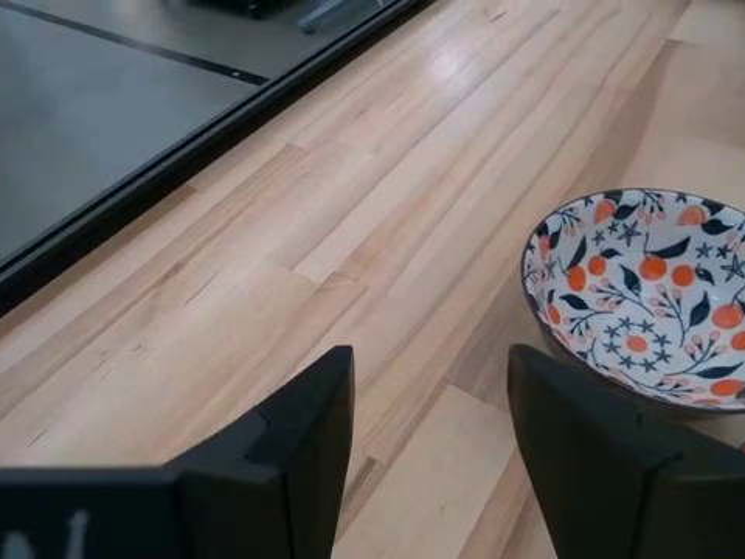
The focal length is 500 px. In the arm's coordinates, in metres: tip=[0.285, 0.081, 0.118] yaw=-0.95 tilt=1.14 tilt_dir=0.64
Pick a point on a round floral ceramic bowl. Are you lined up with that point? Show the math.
Round floral ceramic bowl: pixel (680, 297)
Where the gripper would land if lowered vertically: (432, 556)
Error right in the picture: about 0.130 m
Error up in the picture: about 0.108 m
Picture right, in the arm's axes = (cos(yaw), sin(yaw)) = (cos(-0.95), sin(-0.95)) = (0.582, -0.813)
Picture up, in the arm's axes = (-sin(yaw), cos(yaw)) = (0.813, 0.582)
Move = error right * picture right + error up * picture up = 0.130 * (0.582, -0.813) + 0.108 * (0.813, 0.582) = (0.163, -0.043) m
New position = tip + move = (0.285, 0.081) + (0.163, -0.043) = (0.448, 0.038) m
Distance to move = sqrt(0.163^2 + (-0.043)^2) = 0.169 m
Lined up (within 0.02 m)? 0.169 >= 0.02, so no
